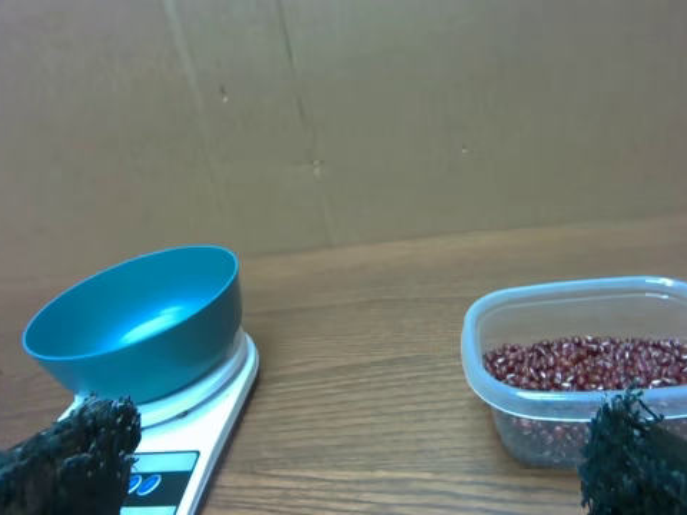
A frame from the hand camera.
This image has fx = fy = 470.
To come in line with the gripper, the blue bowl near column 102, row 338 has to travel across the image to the right.
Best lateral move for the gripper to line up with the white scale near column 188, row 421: left.
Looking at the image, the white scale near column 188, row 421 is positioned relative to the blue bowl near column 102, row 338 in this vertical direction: down.
